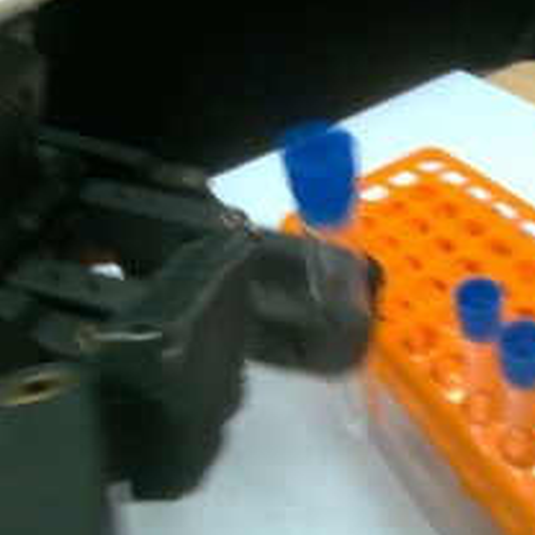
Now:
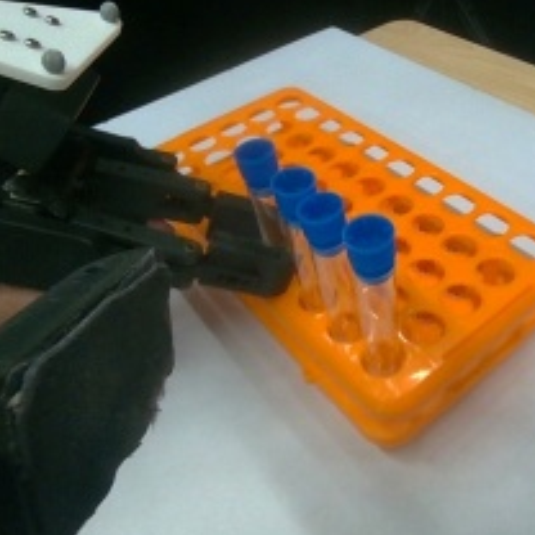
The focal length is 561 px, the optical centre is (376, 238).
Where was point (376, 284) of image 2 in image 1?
out of view
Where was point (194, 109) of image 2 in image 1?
hidden
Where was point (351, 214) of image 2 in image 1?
[511, 305]
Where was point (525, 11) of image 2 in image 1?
out of view
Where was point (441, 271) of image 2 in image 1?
out of view
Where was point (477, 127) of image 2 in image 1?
out of view
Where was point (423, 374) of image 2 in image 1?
out of view
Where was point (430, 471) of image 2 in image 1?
out of view
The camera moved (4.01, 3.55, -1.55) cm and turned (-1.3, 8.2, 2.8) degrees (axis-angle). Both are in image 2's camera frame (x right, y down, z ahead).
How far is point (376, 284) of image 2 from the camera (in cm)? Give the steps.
Same point in image 1: out of view, so can't triangulate
Depth ≈ 18.2 cm
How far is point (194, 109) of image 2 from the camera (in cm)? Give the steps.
Same point in image 1: hidden, so can't triangulate
Depth ≈ 48.3 cm
